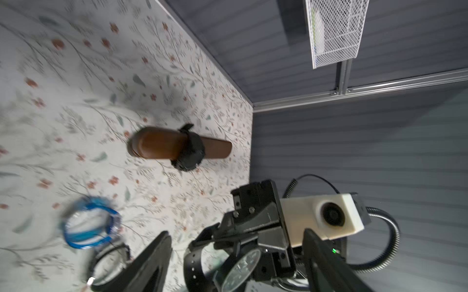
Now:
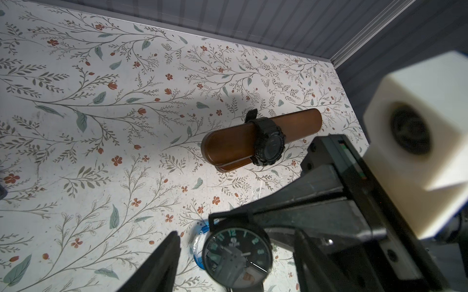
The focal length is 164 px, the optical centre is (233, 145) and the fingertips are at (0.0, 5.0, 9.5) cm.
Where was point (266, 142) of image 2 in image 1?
[191, 154]
